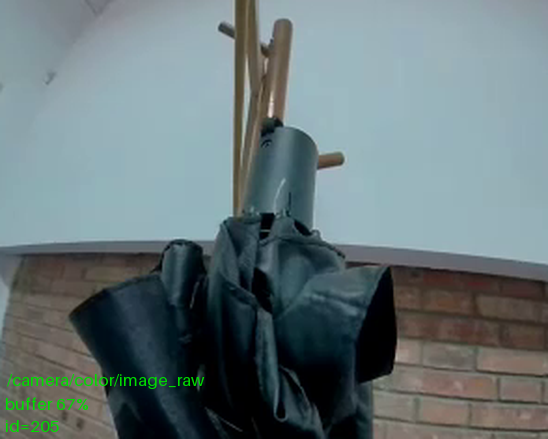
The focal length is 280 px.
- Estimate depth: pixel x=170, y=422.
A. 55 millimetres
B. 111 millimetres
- A. 55 millimetres
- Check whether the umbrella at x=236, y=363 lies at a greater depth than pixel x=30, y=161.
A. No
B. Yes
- A. No
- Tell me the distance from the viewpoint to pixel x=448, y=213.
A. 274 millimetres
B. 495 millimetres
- B. 495 millimetres
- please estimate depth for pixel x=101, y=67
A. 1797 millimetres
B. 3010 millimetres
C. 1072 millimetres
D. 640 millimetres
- C. 1072 millimetres
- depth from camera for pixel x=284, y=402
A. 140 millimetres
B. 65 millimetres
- B. 65 millimetres
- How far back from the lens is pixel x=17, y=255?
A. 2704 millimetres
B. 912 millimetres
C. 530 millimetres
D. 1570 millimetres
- B. 912 millimetres
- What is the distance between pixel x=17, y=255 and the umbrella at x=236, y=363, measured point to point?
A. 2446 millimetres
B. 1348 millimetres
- B. 1348 millimetres
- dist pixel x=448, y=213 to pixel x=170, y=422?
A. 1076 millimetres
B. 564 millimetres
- B. 564 millimetres
